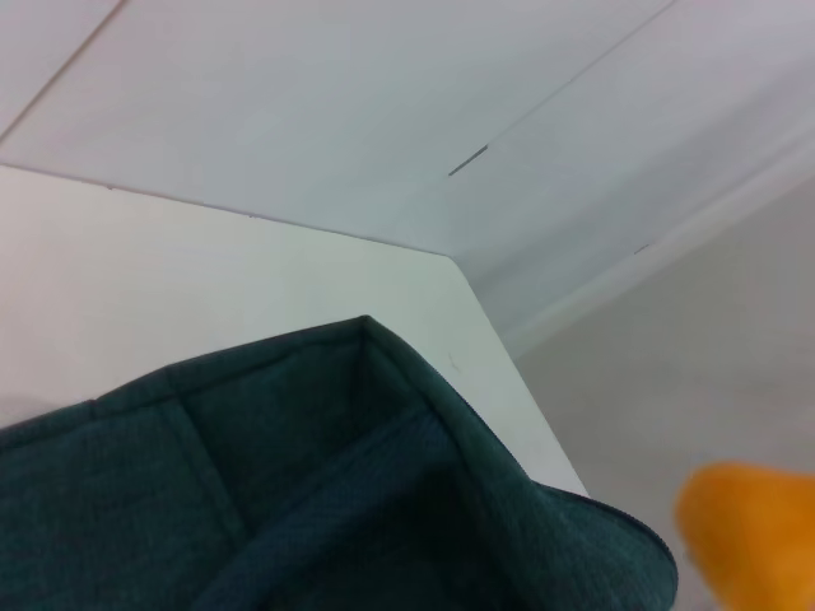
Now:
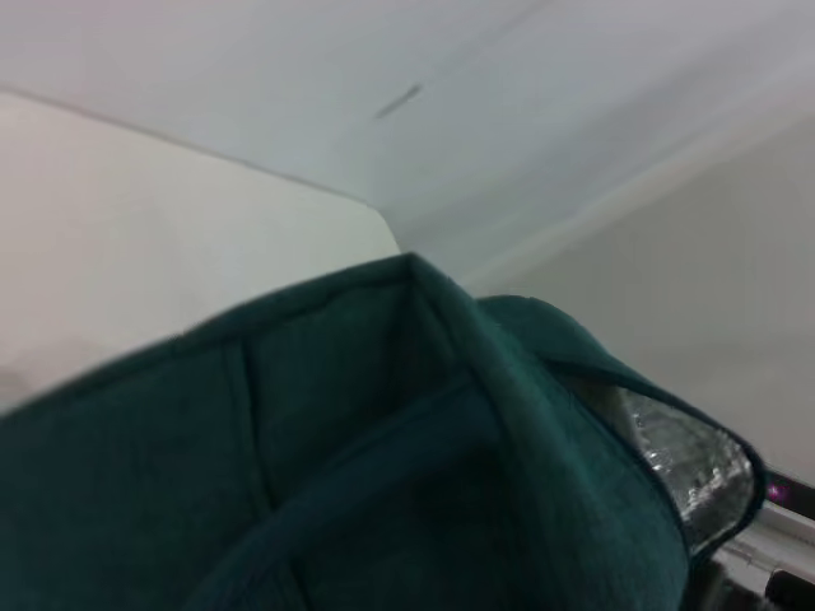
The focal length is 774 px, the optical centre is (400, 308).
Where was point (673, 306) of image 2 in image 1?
[762, 333]
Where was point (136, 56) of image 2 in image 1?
[232, 153]
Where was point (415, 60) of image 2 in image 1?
[481, 128]
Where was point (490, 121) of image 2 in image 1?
[558, 172]
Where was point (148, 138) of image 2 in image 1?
[243, 219]
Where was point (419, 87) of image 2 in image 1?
[486, 150]
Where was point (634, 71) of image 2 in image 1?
[699, 113]
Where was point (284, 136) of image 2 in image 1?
[363, 205]
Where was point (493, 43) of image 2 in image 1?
[554, 105]
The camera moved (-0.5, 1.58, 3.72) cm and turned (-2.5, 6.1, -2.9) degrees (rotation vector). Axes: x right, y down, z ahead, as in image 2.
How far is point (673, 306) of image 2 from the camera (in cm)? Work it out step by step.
Match in image 1: (762, 333)
Lens distortion: small
With the camera's turn undone = (762, 333) rotated by (2.5, -6.1, 2.9) degrees = (665, 314)
Parallax in x = 665 - 673 = -8 px, too small to triangulate
Depth by eye: about 142.3 cm
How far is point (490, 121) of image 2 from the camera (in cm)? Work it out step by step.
Match in image 1: (558, 172)
Lens distortion: small
With the camera's turn undone = (558, 172) rotated by (2.5, -6.1, 2.9) degrees = (482, 145)
Parallax in y = 145 - 121 = 24 px
Pixels from centre = 145 - 308 = -163 px
Depth = (focal length * move down - pixels from centre * move ahead) / parallax = (774 * 1.58 - (-163) * 3.72) / 24 = (1222.92 - (-606.36)) / 24 = 1829.28 / 24 = 76.2 cm
